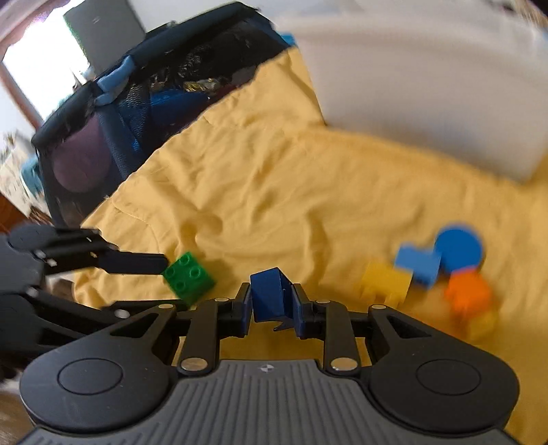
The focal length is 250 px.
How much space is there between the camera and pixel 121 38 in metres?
1.429

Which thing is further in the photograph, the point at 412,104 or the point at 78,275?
the point at 78,275

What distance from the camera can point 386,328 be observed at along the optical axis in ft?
0.235

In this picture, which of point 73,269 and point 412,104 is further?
point 412,104

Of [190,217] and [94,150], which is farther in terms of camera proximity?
[94,150]

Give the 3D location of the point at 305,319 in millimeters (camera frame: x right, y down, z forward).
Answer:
(13, 34, 91)

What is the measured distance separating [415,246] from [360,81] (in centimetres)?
13.9

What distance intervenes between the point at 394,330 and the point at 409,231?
11.9 cm

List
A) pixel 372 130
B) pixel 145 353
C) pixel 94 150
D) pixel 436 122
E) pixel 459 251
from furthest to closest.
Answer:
1. pixel 94 150
2. pixel 372 130
3. pixel 436 122
4. pixel 459 251
5. pixel 145 353

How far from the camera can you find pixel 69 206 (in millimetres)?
673

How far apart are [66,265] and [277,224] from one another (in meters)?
0.167

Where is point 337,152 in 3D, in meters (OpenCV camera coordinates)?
(0.063, -0.071, 0.225)

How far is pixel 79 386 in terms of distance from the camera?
0.038 m

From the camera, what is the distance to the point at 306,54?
7.20 inches

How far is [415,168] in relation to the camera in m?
0.187

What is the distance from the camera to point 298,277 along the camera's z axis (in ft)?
0.573

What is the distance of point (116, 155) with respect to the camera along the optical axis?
0.388 meters

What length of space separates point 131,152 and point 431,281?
0.469m

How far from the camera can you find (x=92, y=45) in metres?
1.287

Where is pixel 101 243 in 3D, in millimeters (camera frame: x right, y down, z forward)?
(-132, 12, 169)

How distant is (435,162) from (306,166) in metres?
0.119

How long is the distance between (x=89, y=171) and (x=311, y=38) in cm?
64.2

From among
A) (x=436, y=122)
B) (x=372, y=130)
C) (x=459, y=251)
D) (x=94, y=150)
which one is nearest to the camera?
(x=459, y=251)
